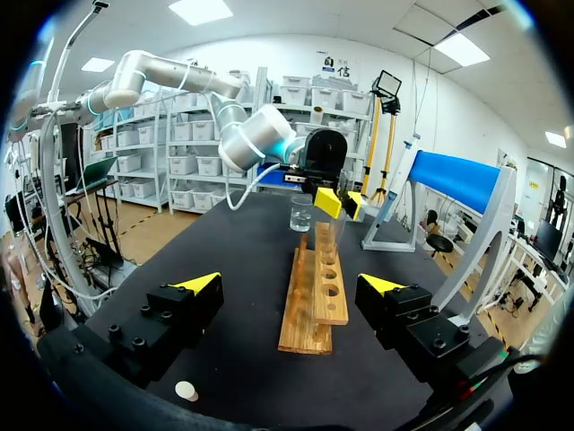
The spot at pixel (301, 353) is 0.0 cm above the work surface.
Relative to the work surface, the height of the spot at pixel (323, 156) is 21.9 cm.
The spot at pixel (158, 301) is 17.5 cm above the work surface.
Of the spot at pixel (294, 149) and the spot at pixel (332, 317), the spot at pixel (294, 149) is higher.
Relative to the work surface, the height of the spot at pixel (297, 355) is 0.0 cm.
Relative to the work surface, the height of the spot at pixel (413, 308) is 18.4 cm.
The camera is 23.8 cm above the work surface.
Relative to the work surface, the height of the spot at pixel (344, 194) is 17.9 cm.
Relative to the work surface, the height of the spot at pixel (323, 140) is 24.5 cm.
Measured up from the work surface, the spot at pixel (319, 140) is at 24.4 cm.
